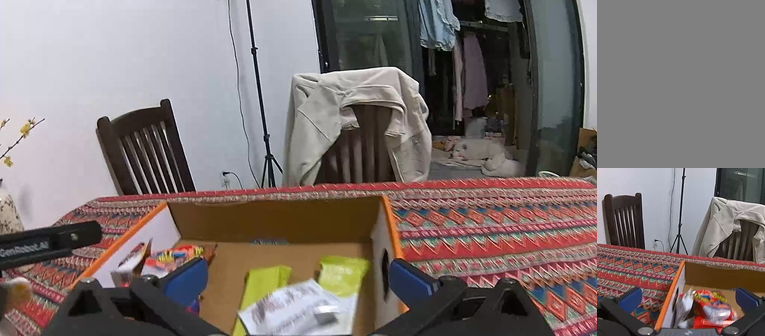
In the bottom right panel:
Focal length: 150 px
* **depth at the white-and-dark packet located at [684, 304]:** 9.5 in.
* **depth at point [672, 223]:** 67.4 in.
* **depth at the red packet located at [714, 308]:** 9.1 in.
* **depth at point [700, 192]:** 63.8 in.
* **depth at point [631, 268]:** 17.6 in.
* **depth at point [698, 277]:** 14.9 in.
